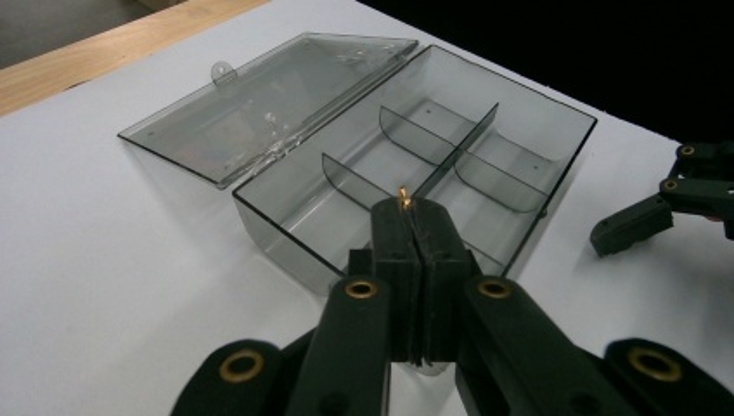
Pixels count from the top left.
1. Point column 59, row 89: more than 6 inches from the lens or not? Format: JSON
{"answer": true}
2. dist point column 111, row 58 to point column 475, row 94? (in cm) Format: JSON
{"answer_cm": 32.7}
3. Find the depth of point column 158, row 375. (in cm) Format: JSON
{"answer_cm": 16.8}
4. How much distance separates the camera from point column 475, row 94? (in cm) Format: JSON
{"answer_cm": 27.3}
